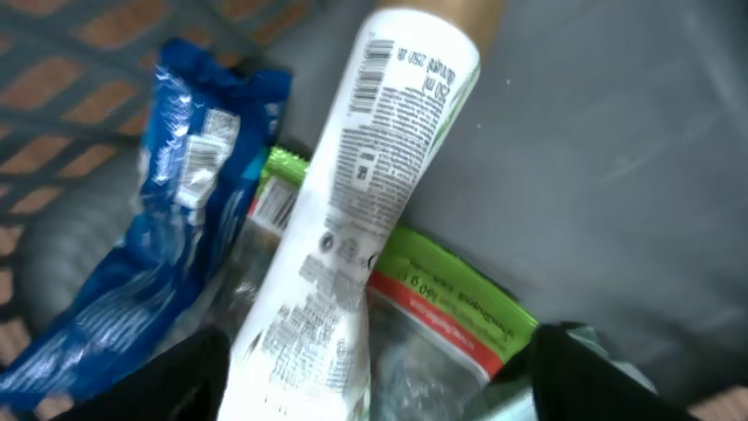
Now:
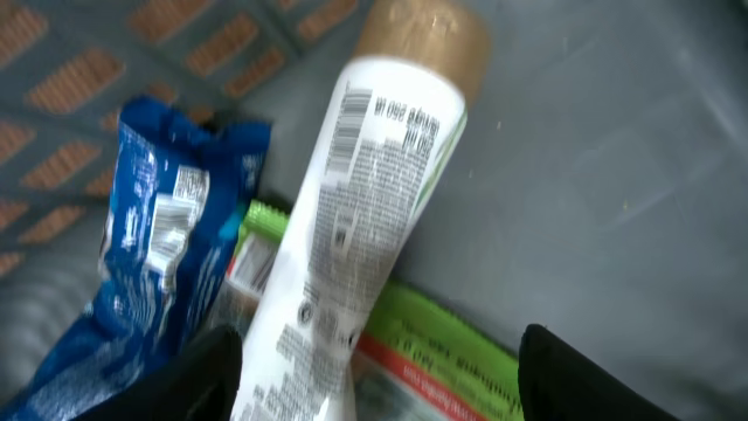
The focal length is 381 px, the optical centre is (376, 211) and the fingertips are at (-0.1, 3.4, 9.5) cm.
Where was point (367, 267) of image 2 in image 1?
[387, 196]
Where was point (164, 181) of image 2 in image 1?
[196, 121]
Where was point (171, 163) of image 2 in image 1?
[202, 104]
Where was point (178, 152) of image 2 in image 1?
[208, 94]
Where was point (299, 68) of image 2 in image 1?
[321, 19]
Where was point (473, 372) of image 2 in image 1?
[473, 305]
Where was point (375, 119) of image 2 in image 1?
[398, 64]
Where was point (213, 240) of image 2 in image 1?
[238, 180]
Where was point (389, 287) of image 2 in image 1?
[399, 228]
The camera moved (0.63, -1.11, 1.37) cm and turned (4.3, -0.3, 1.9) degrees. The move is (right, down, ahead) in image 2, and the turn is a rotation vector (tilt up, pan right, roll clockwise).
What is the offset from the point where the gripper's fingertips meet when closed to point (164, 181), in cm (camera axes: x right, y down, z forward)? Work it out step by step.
Same point in image 1: (196, 121)
Lens distortion: small
Corrected for the turn = (196, 121) rotated by (-4.3, 0.3, -1.9) degrees = (199, 157)
Shift in x = 199 - 164 = 35 px
Pixels from centre = 199 - 376 = -177 px
Depth = (focal length · move right - pixels from centre · move ahead) / shift = (381 · 0.63 - (-177) · 1.37) / 35 = (240.03 - (-242.49)) / 35 = 482.52 / 35 = 13.8 cm
Right of the camera = (x - centre x) · depth / focal length = (164 - 376) · 13.8 / 381 = -7.7 cm
Down from the camera = (y - centre y) · depth / focal length = (181 - 211) · 13.8 / 381 = -1.1 cm
From the fingertips = (right, down, depth) - fingertips = (-7.7, -1.1, 13.8) - (-0.1, 3.4, 9.5) = (-7.6, -4.5, 4.3) cm
Between the fingers? no
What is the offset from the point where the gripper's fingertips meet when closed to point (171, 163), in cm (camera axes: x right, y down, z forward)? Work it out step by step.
Same point in image 1: (202, 104)
Lens distortion: small
Corrected for the turn = (202, 104) rotated by (-4.3, 0.3, -1.9) degrees = (204, 140)
Shift in x = 204 - 171 = 33 px
Pixels from centre = 204 - 376 = -172 px
Depth = (focal length · move right - pixels from centre · move ahead) / shift = (381 · 0.63 - (-172) · 1.37) / 33 = (240.03 - (-235.64)) / 33 = 475.67 / 33 = 14.4 cm
Right of the camera = (x - centre x) · depth / focal length = (171 - 376) · 14.4 / 381 = -7.7 cm
Down from the camera = (y - centre y) · depth / focal length = (163 - 211) · 14.4 / 381 = -1.8 cm
From the fingertips = (right, down, depth) - fingertips = (-7.7, -1.8, 14.4) - (-0.1, 3.4, 9.5) = (-7.6, -5.2, 4.9) cm
Between the fingers? no
